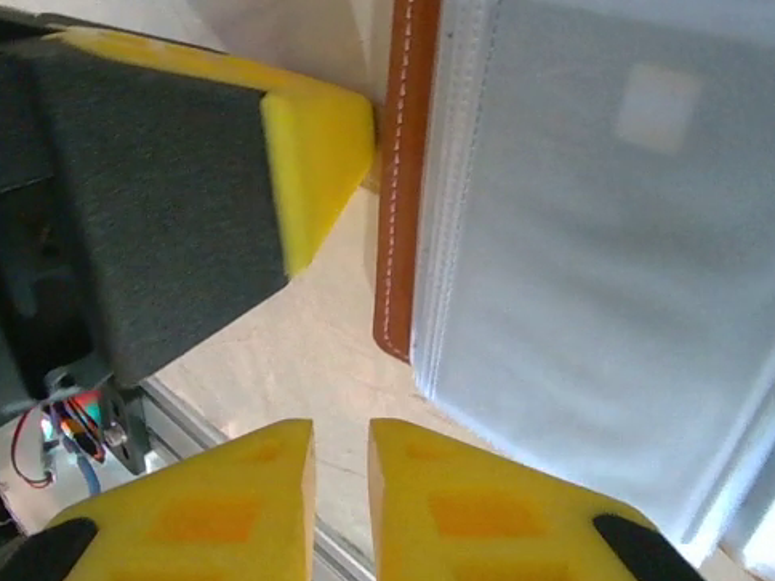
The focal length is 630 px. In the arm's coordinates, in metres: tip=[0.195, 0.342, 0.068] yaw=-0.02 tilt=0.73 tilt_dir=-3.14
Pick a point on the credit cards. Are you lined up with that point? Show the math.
Credit cards: at (626, 229)
Spot straight below the gripper: (493, 311)
Offset right in the picture: about 0.021 m
Offset up in the picture: about 0.026 m
Picture right, in the arm's axes = (cos(yaw), sin(yaw)) = (cos(-0.02), sin(-0.02)) = (1.000, -0.020)
Picture up, in the arm's axes = (-sin(yaw), cos(yaw)) = (0.020, 1.000)
Move = offset right * picture right + offset up * picture up = 0.021 * (1.000, -0.020) + 0.026 * (0.020, 1.000) = (0.022, 0.026) m
Goal = tip + move = (0.195, 0.342) + (0.022, 0.026) = (0.217, 0.368) m
Distance to move = sqrt(0.022^2 + 0.026^2) = 0.034 m
Lined up (within 0.02 m)? 0.034 >= 0.02, so no
